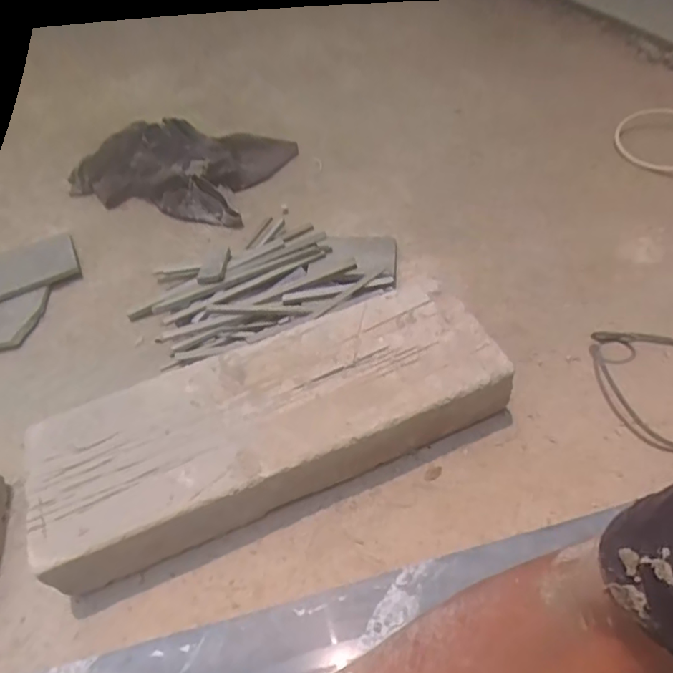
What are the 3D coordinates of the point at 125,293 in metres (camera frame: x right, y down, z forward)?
(-0.384, -0.079, 0.992)

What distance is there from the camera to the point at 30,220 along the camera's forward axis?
1.199m

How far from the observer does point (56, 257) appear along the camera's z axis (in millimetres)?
1044

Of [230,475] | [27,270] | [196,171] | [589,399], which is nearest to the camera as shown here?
[230,475]

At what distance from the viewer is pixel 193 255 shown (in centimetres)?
103.8

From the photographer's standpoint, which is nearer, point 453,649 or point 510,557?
point 453,649

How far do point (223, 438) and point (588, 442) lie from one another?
0.475 m

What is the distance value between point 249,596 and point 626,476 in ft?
1.591

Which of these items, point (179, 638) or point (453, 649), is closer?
point (453, 649)

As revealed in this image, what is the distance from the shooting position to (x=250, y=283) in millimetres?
973

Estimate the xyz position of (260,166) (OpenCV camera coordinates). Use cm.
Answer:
(-17.8, -39.7, 127.1)

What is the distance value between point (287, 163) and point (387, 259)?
412mm

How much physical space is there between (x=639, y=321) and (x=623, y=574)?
0.649m

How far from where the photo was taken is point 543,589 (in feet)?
1.015

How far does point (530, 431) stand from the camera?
739 mm

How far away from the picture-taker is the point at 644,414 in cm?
73.4

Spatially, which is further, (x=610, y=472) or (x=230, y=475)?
(x=610, y=472)

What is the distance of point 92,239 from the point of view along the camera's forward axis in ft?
3.651

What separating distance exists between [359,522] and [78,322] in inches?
24.14

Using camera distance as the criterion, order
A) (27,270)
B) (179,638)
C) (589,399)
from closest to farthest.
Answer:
(179,638) < (589,399) < (27,270)

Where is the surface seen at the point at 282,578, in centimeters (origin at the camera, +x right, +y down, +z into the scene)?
(-6.4, 28.6, 64.5)

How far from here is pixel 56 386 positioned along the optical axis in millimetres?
868

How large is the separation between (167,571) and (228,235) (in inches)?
25.32
